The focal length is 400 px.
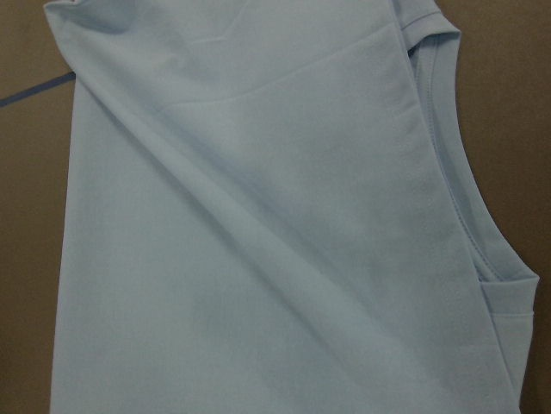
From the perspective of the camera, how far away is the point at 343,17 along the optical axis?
299 mm

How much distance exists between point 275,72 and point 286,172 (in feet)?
0.277

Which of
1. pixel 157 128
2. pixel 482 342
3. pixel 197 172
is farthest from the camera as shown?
pixel 157 128

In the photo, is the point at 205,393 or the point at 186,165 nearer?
the point at 205,393

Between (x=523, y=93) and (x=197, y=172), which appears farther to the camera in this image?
(x=197, y=172)

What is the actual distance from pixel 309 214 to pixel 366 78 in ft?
0.343

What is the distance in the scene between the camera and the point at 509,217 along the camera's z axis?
0.232m

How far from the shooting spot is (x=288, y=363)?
0.850ft

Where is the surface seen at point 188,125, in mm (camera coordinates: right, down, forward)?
(-74, -67, 333)

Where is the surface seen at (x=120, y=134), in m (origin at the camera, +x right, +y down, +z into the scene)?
(-0.141, -0.065, 0.360)

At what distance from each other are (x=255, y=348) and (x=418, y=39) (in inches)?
9.38

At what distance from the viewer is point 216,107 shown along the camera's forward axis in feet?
1.069

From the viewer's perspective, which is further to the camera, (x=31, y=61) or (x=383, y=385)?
(x=31, y=61)

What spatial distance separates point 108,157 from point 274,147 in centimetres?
16.1

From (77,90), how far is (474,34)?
35.1cm

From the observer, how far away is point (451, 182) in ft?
0.809

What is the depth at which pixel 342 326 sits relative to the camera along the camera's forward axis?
0.252 m

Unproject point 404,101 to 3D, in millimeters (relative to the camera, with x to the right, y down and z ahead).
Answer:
(86, -70, 268)

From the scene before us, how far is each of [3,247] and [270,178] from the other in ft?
0.941

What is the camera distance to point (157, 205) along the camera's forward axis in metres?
0.327

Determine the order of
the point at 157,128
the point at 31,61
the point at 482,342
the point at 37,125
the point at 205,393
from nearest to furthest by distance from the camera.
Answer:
the point at 482,342, the point at 205,393, the point at 157,128, the point at 37,125, the point at 31,61

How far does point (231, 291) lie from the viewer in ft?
0.936

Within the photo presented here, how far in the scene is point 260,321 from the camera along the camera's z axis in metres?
0.272
